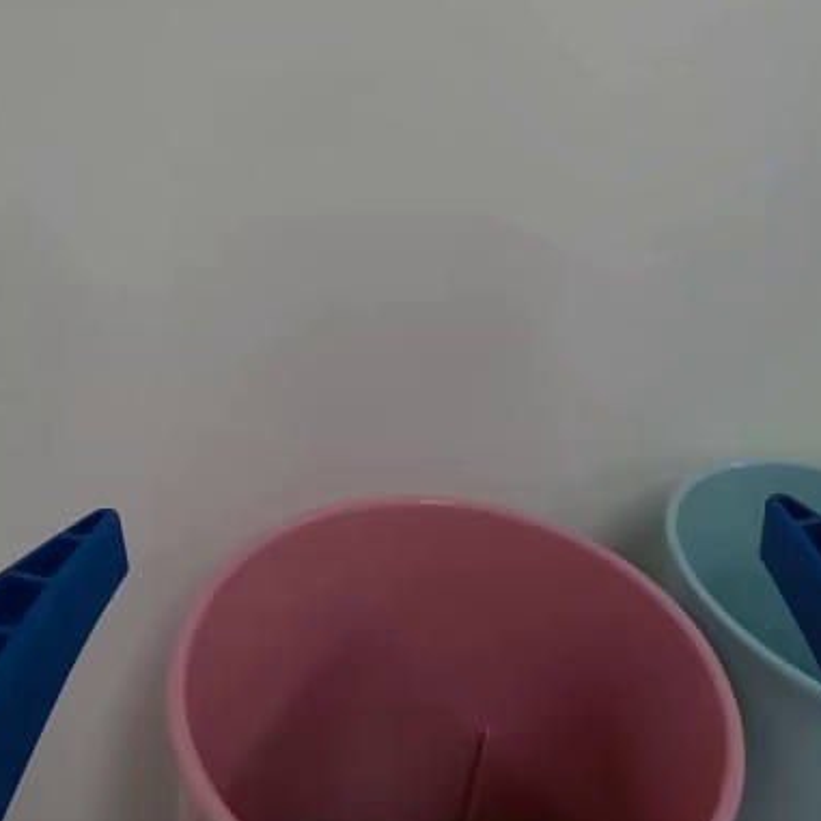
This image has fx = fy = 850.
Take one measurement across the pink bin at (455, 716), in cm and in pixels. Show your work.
Physical size ~ 15.5 cm
Edges: (171, 736), (742, 736)
Apparent size = 742 - 171 = 571 px
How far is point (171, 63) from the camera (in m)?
0.251
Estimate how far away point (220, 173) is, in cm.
26.7
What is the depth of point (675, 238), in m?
0.338
